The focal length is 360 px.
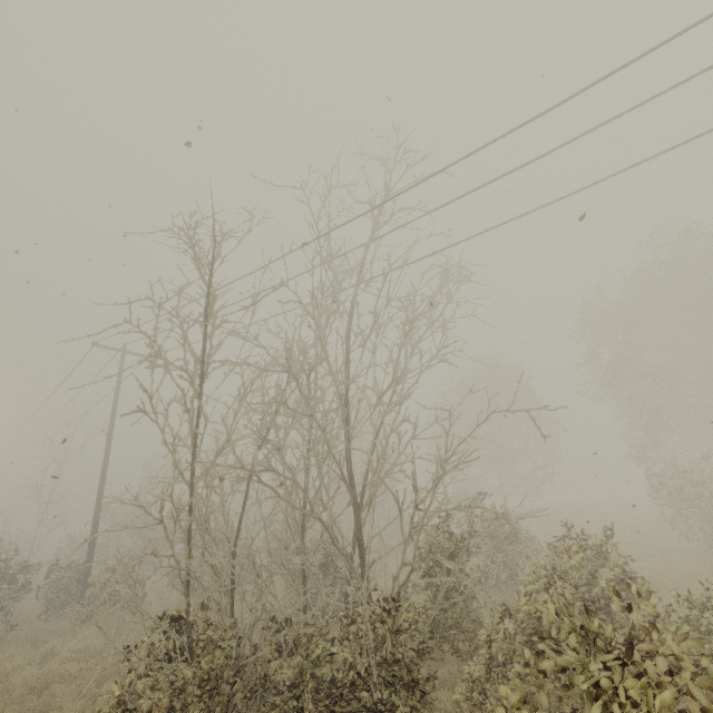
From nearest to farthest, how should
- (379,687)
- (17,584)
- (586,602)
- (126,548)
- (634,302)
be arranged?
(379,687) < (586,602) < (17,584) < (126,548) < (634,302)

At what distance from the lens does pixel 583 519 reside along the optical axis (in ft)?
89.5

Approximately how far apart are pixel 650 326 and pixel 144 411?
3237 cm

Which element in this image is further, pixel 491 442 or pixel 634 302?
pixel 491 442

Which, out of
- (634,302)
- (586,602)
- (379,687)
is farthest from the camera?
(634,302)

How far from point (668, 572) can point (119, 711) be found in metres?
17.0

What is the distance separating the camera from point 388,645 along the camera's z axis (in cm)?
564

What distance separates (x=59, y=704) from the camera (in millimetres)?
8398

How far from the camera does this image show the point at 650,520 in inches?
973

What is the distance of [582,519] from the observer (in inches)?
1075

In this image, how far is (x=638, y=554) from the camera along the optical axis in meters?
16.2

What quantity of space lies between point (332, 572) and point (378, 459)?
5.16 m

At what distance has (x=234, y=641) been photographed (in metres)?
6.41

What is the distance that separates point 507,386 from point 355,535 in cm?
2911

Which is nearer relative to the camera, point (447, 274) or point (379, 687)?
point (379, 687)

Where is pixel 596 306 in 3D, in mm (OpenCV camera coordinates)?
(17604, -3635, 26141)

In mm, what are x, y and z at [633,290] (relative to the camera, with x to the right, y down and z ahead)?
(20081, -4808, 25859)

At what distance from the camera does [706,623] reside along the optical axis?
19.1 feet

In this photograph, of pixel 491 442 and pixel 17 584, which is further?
pixel 491 442

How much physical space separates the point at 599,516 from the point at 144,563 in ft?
107

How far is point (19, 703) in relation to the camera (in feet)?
27.9

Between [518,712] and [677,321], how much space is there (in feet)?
86.5
